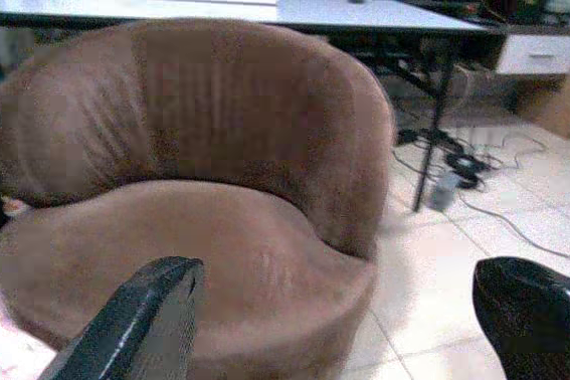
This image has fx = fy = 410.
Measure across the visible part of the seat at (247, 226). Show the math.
True size: about 77.2 cm
Edges: (10, 223), (376, 228)
Size in pixels = sqrt((376 - 10)^2 + (228 - 223)^2) = 366 px
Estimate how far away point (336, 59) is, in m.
0.902
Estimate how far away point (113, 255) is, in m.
0.749
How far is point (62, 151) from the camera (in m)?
0.883
